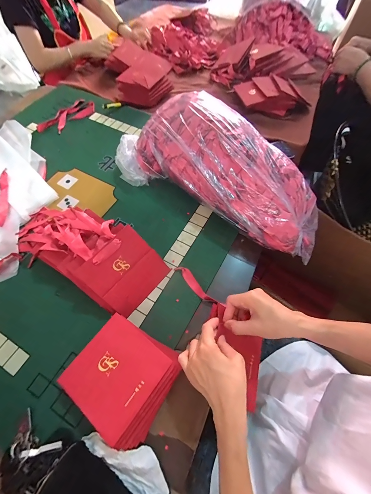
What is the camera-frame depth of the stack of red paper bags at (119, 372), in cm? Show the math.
Opposite edges: (172, 349), (107, 444)
Actual span across the view ~ 20.3 cm
Span in the image = sqrt((172 - 107)**2 + (444 - 349)**2) = 115 px
Focal length ~ 220 px
Distance from the camera = focal length * actual span / span in the image = 220 * 20.3 / 115 = 38.8 cm
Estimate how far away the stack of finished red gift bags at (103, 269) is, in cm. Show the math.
Opposite edges: (35, 214), (151, 291)
Actual span across the view ~ 30.2 cm
Span in the image = sqrt((151 - 35)**2 + (291 - 214)**2) = 139 px
Distance from the camera = focal length * actual span / span in the image = 220 * 30.2 / 139 = 47.8 cm
